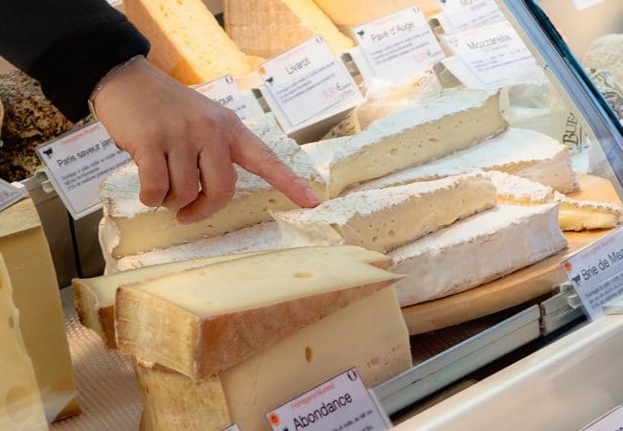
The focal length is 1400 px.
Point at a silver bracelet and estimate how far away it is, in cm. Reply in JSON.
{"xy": [105, 81], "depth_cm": 97.1}
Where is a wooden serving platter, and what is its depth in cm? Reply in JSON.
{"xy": [514, 281], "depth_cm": 97.5}
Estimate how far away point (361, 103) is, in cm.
127.4
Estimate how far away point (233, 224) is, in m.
1.050
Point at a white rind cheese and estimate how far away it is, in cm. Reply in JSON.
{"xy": [386, 215], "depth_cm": 96.4}
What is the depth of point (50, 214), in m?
1.105
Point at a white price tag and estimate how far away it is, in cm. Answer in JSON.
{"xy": [308, 85], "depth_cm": 129.7}
